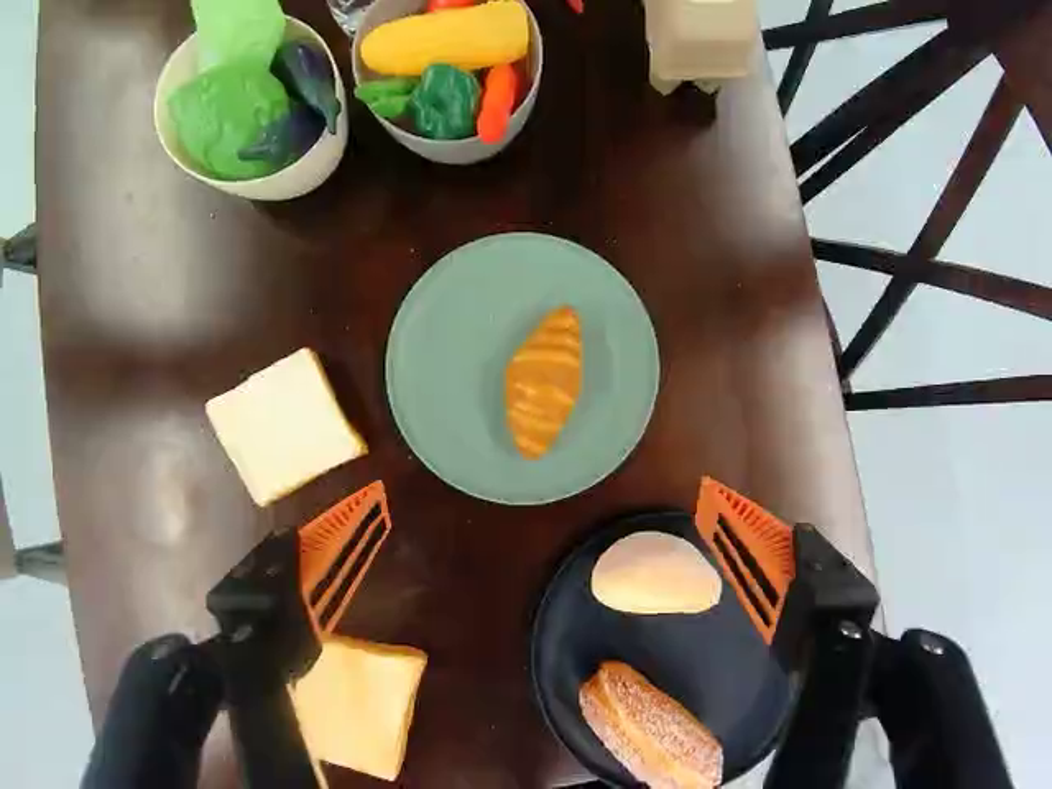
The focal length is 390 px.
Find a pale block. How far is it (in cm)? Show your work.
Position in the image: (699, 36)
Opposite edges: (648, 48), (756, 40)
Apparent span = √((756 - 648)² + (48 - 40)²) = 108 px
Actual span ≈ 9.5 cm
Depth = focal length × actual span / apparent span = 390 × 9.5 / 108 = 34.3 cm
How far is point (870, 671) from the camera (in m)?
0.097
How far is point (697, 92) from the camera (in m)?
0.402
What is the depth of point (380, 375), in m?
0.385
